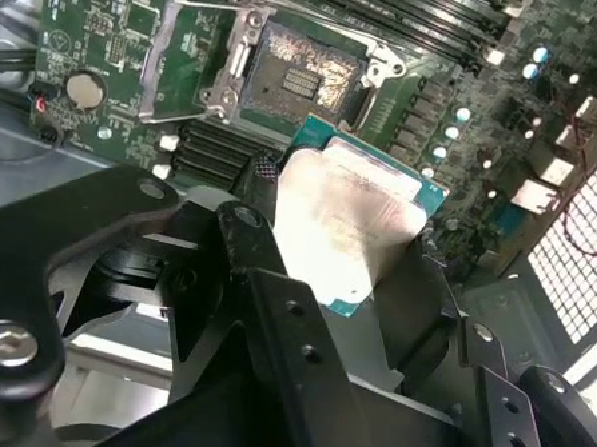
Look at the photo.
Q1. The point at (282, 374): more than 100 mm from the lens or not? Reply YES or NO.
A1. NO

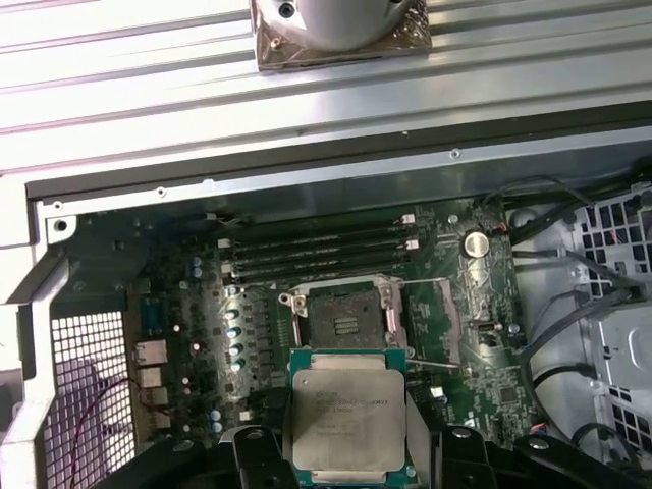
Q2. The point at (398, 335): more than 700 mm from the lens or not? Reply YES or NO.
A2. NO

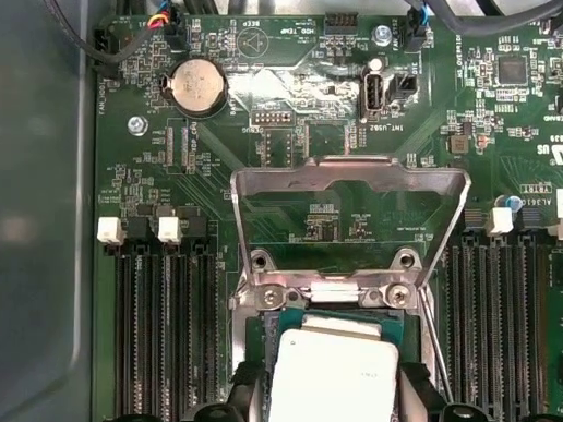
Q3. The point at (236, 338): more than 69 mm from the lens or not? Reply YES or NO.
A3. YES

